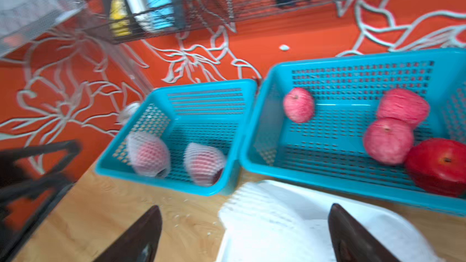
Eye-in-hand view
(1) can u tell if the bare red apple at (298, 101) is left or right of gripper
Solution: Right.
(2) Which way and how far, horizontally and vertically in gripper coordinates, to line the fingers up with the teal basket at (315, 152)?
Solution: 0.142 metres to the right, then 0.160 metres down.
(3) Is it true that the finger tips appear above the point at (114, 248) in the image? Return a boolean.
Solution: True.
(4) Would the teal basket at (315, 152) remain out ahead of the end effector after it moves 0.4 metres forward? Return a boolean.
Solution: False
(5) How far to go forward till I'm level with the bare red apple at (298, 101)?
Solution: 0.312 metres.
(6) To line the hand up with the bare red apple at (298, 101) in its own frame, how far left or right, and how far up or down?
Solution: 0.114 metres to the right, then 0.083 metres down.
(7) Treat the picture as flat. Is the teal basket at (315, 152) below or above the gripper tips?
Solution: Above.
